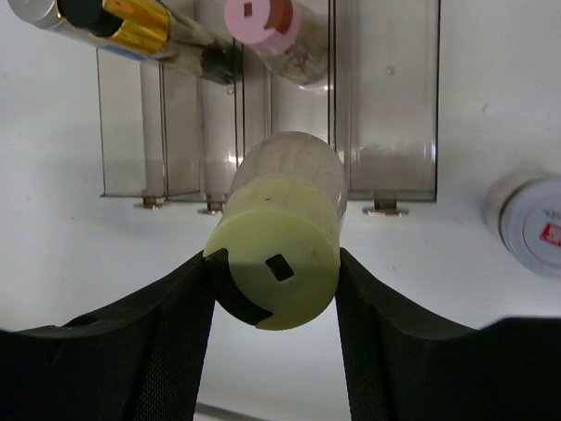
**How much distance separates the camera from the yellow-green-capped bottle at (274, 265)?
A: 6 cm B: 12 cm**
B: 12 cm

**Depth to the point at (161, 229), please.
A: 44 cm B: 208 cm C: 95 cm**
A: 44 cm

**Can you tell if the point at (11, 277) is more than 30 cm away from the camera?
A: No B: Yes**
B: Yes

**Compared with the point at (390, 309), is the point at (87, 151) farther from the camera?
A: No B: Yes**
B: Yes

